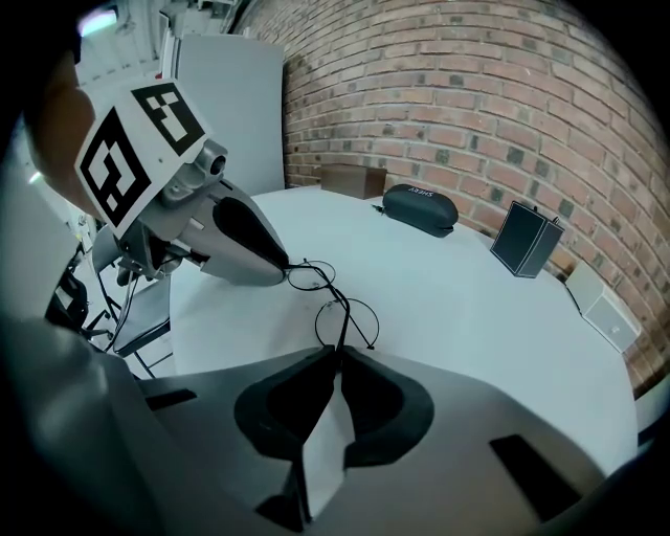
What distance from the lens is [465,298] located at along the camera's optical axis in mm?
157

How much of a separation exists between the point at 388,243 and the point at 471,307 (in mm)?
151

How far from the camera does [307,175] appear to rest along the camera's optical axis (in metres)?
0.76

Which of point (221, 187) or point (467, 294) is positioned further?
point (467, 294)

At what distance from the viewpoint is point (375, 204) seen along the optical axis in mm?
435

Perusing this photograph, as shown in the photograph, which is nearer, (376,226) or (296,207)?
(376,226)

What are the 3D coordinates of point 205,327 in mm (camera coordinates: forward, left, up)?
(114, 121, -53)

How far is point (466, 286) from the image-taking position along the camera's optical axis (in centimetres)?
17.4

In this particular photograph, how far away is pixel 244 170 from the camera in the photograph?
615 mm

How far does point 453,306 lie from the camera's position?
0.15 m

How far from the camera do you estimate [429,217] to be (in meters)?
0.27

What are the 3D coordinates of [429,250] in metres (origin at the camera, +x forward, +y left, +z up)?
(0.240, -0.152, 0.030)

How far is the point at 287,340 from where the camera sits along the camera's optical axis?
115 millimetres

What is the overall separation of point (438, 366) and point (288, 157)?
1078 millimetres

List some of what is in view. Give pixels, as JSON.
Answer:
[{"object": "glasses", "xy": [336, 304]}]

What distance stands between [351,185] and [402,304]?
43.6 centimetres

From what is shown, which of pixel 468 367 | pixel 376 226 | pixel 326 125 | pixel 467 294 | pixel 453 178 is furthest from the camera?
pixel 326 125

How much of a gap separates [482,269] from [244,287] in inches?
13.56
